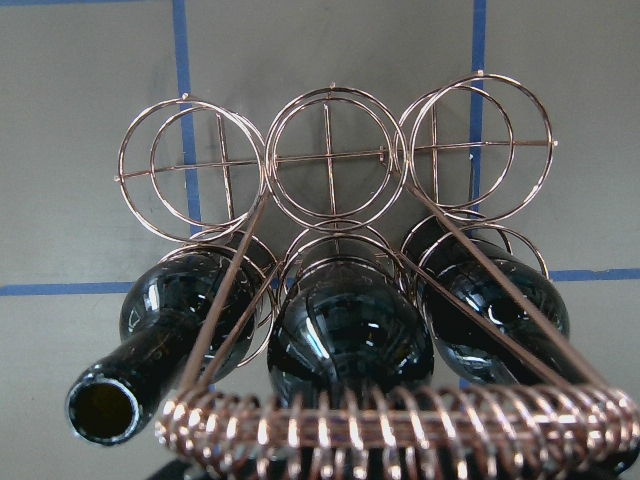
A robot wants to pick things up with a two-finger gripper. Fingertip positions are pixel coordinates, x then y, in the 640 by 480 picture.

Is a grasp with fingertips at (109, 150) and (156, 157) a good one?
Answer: Yes

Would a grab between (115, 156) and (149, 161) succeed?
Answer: Yes

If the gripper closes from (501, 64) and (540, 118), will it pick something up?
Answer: No

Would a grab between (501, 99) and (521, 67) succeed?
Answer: Yes

